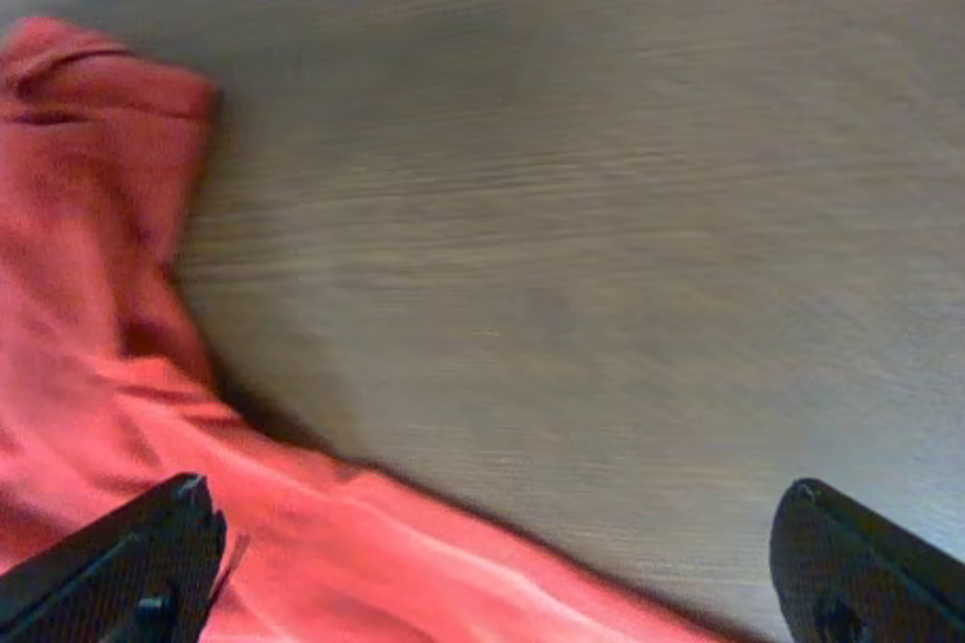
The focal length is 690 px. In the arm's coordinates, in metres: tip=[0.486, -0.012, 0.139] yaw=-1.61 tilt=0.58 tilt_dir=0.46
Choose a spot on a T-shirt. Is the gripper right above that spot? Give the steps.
T-shirt: at (24, 402)
Where the gripper would land: (625, 393)
Gap right in the image ~ -0.250 m
Gap up in the image ~ -0.014 m
Image right, in the arm's axes = (cos(yaw), sin(yaw)) = (cos(-1.61), sin(-1.61)) = (-0.039, -0.999)
Image up, in the arm's axes = (-sin(yaw), cos(yaw)) = (0.999, -0.039)
Move = gap right * image right + gap up * image up = -0.250 * (-0.039, -0.999) + (-0.014) * (0.999, -0.039) = (-0.004, 0.250) m
New position = tip + move = (0.486, -0.012) + (-0.004, 0.250) = (0.482, 0.238) m
Length of the move = sqrt((-0.004)**2 + 0.250**2) = 0.250 m
Lined up (within 0.02 m)? 0.250 >= 0.02, so no
